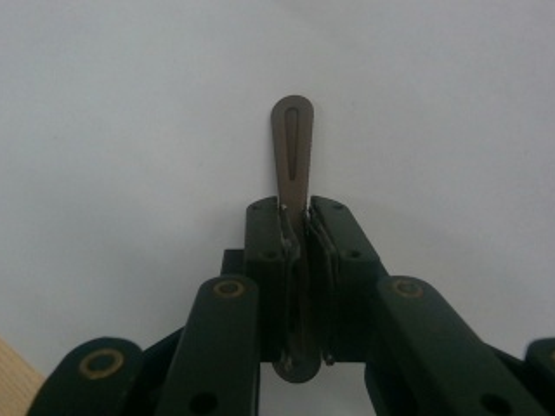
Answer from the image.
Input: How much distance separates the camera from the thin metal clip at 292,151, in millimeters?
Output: 120 millimeters
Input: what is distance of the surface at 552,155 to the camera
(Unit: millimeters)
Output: 125 millimeters
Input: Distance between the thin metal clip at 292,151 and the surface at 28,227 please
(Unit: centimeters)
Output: 8.8 centimeters
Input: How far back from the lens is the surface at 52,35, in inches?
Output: 4.9 inches
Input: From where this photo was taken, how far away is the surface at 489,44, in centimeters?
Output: 12.7 centimeters
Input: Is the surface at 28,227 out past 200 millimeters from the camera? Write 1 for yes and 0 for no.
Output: 0
